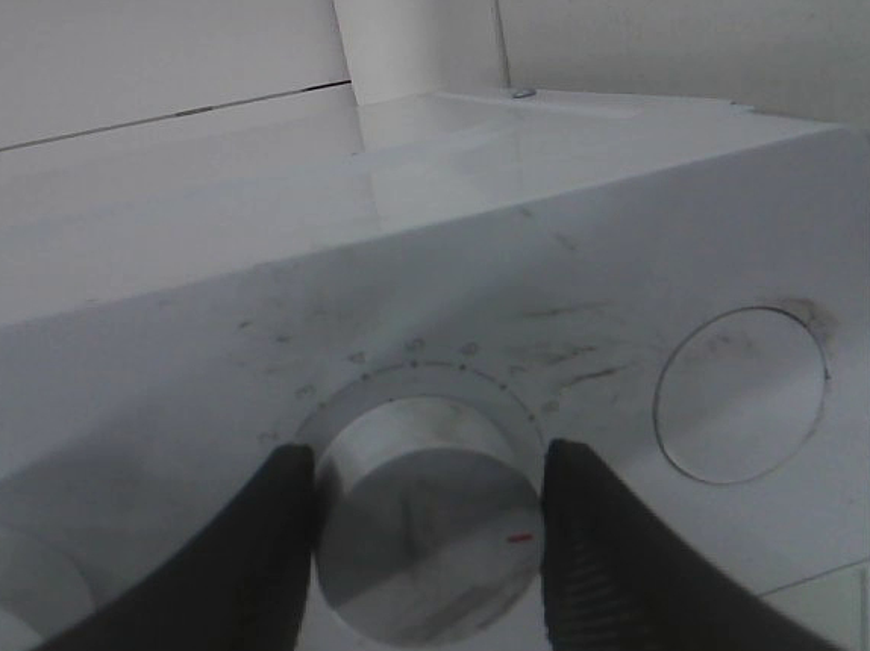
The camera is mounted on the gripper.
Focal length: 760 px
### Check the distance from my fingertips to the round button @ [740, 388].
65 mm

